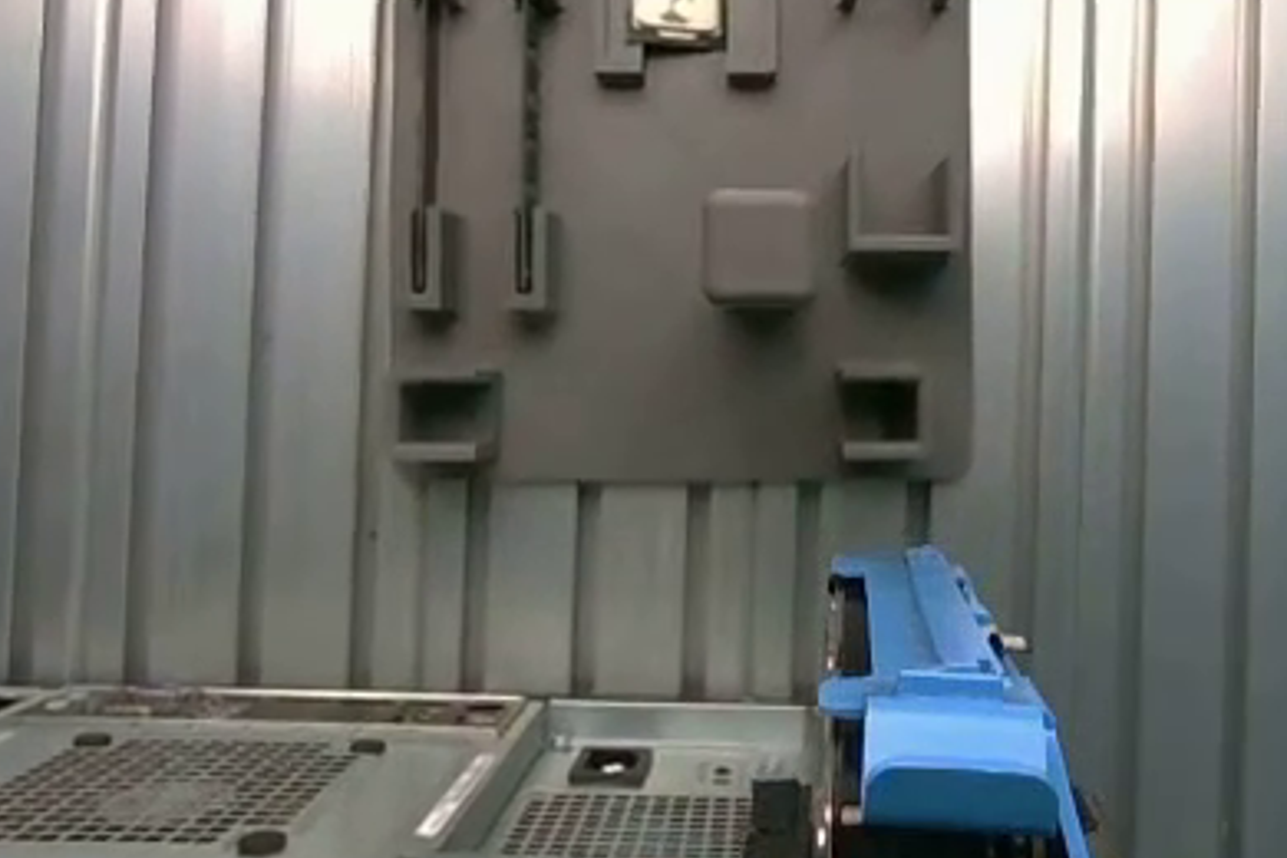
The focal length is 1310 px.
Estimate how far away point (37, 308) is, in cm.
46.2
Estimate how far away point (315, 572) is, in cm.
46.2
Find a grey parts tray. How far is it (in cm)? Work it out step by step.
Position in the image: (681, 163)
Edges: (394, 181), (968, 181)
Apparent size = 968 - 394 = 574 px
Real size ~ 20.2 cm
Distance from the camera = focal length * real size / apparent size = 1310 * 20.2 / 574 = 46.1 cm
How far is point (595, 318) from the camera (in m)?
0.463
